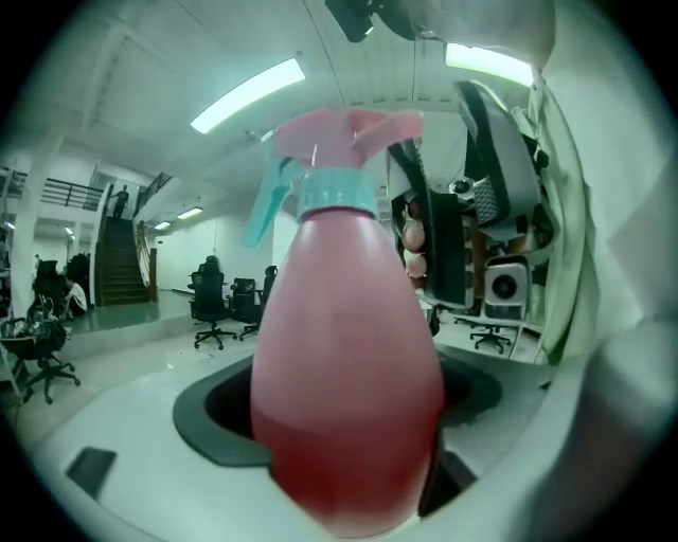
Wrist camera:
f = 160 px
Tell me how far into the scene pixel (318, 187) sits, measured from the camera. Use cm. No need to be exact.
Approximately 7 cm
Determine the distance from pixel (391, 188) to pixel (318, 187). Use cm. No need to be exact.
Approximately 8 cm
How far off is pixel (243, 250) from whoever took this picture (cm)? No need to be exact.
Approximately 309 cm
